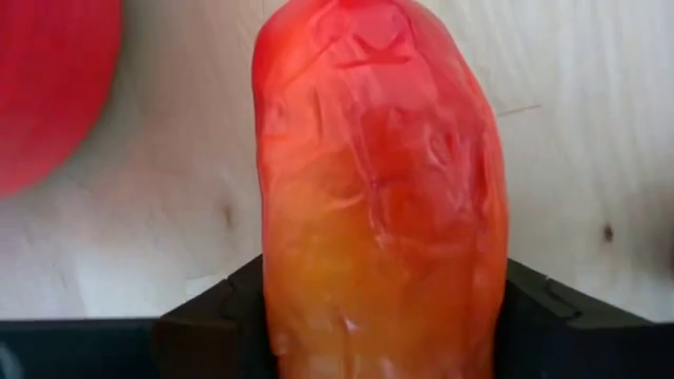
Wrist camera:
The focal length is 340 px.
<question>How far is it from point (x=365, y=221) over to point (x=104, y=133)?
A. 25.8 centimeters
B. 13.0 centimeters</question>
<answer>B</answer>
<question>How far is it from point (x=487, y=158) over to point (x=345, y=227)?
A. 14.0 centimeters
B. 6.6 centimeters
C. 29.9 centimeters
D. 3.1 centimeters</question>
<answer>D</answer>
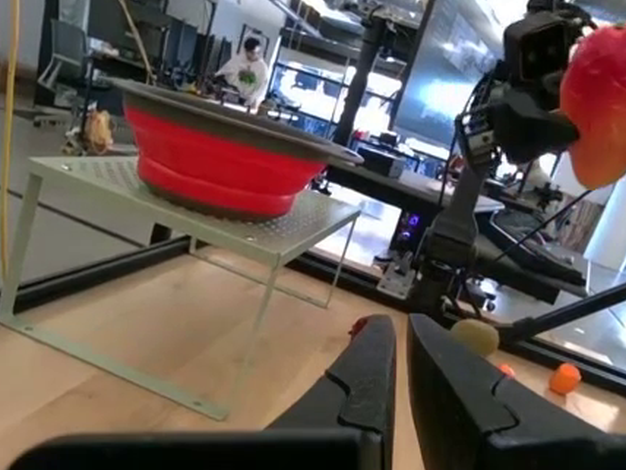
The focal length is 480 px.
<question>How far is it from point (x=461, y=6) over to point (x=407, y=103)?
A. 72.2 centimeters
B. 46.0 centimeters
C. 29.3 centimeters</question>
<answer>C</answer>
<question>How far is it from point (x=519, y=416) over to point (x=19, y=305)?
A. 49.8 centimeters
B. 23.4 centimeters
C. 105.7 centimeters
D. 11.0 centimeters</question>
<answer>A</answer>
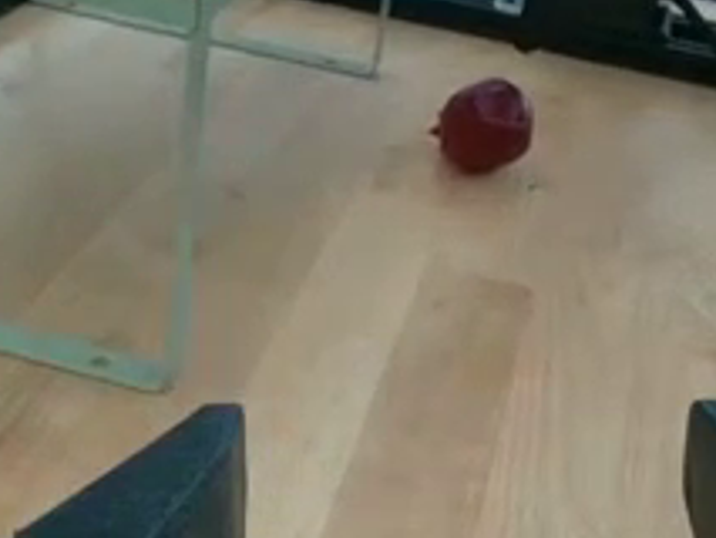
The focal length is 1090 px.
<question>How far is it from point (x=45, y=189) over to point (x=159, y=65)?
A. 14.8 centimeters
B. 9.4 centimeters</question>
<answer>A</answer>
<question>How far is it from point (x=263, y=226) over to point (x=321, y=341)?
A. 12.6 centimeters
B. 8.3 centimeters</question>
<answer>B</answer>
